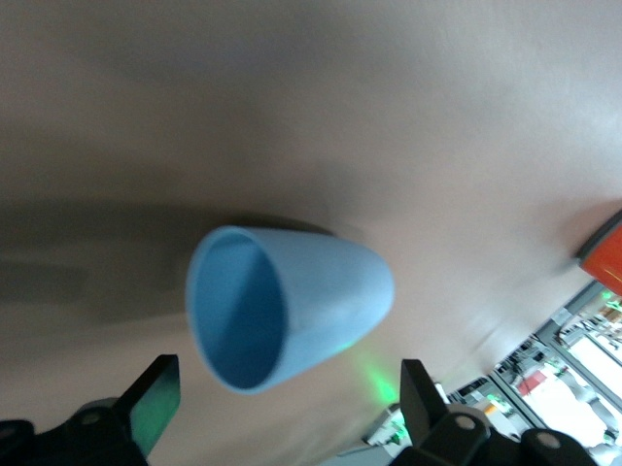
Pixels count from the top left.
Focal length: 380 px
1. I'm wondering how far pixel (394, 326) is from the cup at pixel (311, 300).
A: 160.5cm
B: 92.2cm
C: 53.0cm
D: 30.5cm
D
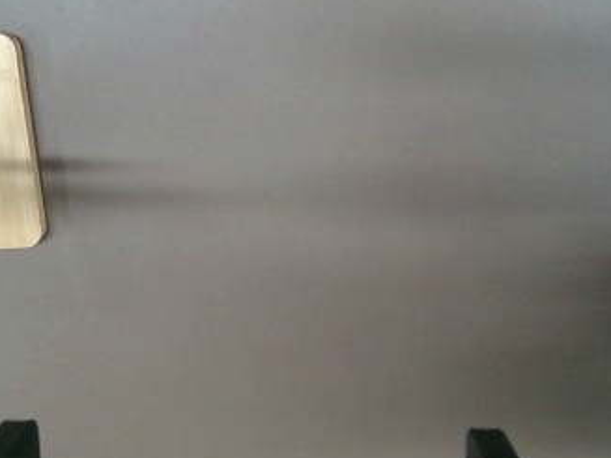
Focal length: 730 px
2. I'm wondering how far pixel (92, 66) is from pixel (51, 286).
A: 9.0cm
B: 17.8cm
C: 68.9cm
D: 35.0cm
B
